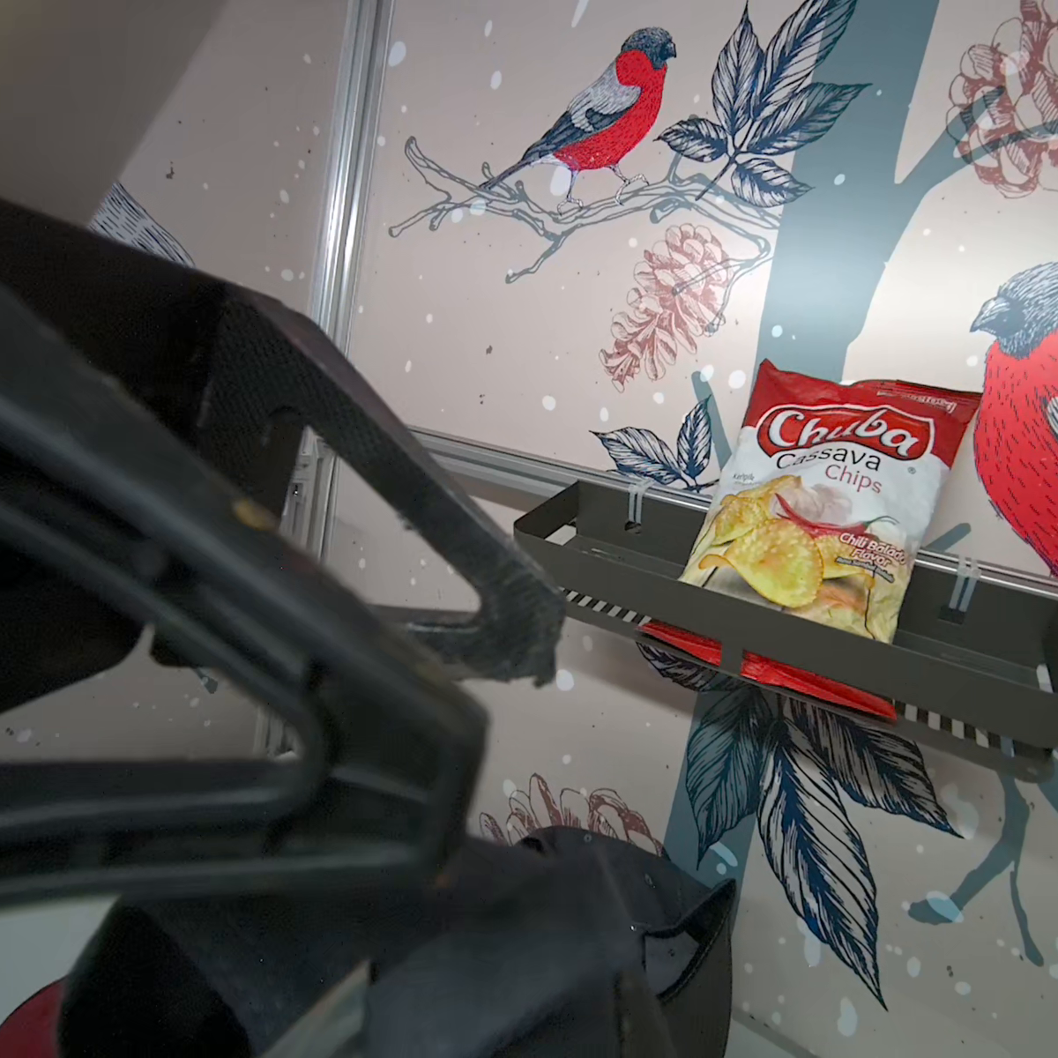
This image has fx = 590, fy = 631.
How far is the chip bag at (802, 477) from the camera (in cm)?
45.7
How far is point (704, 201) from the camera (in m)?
0.592
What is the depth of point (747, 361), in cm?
58.5
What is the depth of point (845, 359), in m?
0.547
